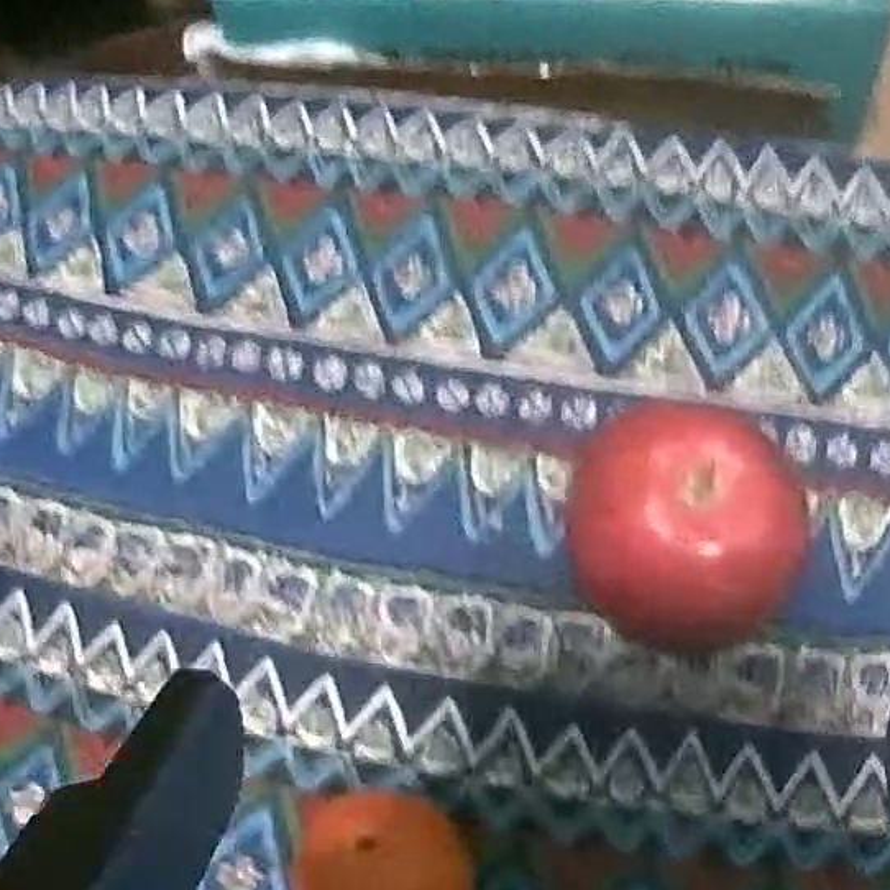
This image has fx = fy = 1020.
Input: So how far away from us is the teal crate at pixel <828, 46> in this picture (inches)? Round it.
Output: Roughly 19 in
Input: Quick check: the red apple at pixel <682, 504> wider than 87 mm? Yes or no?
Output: No
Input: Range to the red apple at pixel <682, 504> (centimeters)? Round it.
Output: Roughly 26 cm
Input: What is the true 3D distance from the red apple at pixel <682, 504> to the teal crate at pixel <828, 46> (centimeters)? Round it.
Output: Roughly 32 cm
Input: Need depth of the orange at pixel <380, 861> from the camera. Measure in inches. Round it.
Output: Roughly 9 in
